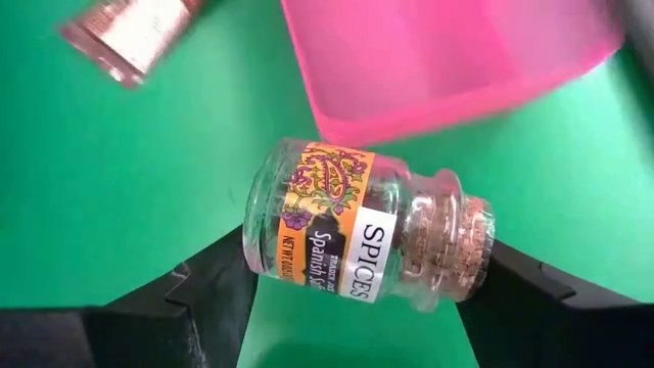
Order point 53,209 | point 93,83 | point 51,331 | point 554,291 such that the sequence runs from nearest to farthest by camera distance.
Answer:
point 51,331 → point 554,291 → point 53,209 → point 93,83

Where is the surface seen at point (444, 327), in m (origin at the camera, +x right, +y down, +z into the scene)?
(0.085, 0.103, 0.235)

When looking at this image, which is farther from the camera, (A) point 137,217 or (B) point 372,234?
(A) point 137,217

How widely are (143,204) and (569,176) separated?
0.336 m

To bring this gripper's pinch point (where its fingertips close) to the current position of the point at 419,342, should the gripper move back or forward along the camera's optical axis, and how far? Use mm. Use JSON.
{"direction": "forward", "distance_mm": 123}

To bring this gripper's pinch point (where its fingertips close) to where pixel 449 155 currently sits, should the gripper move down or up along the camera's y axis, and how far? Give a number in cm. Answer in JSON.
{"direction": "up", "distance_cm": 4.0}

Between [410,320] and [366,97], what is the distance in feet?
0.576

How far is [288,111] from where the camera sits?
274mm

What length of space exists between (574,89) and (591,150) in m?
0.056

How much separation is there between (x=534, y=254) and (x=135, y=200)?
0.306m

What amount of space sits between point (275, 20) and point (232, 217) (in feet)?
0.586

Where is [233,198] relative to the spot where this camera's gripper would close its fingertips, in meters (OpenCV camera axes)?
(-0.080, -0.007, 0.145)

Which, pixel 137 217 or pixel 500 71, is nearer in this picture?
pixel 137 217

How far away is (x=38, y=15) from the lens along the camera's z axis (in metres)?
0.291

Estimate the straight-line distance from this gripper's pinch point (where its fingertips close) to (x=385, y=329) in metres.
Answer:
0.154

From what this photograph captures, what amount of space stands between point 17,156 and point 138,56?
0.122 meters

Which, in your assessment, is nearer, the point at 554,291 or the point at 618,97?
the point at 554,291

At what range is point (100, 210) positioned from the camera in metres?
0.250

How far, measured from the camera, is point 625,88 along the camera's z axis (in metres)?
0.280

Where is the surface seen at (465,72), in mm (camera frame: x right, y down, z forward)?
(121, -95, 284)

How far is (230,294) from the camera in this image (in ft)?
0.249

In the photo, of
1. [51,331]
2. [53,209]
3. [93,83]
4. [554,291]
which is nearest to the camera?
[51,331]

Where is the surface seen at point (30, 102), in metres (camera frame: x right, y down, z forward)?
(-0.242, -0.066, 0.270)

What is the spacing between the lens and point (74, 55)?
282mm

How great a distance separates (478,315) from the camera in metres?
0.085

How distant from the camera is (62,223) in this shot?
0.808 feet

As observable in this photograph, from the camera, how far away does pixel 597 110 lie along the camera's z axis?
278 millimetres
